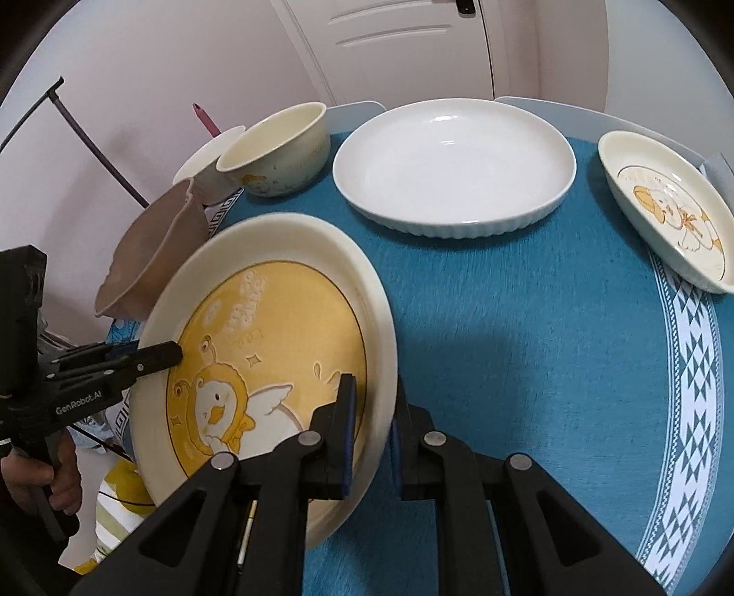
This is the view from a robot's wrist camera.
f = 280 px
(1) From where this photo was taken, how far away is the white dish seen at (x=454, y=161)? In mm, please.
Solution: About 198mm
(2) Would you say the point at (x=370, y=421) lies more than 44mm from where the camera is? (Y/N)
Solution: Y
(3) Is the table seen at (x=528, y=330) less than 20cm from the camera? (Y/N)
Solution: Y
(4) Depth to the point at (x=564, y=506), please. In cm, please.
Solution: About 4cm
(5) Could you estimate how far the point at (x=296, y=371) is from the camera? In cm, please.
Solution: About 14cm
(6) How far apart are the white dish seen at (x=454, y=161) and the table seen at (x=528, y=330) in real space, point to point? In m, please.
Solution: About 0.15m
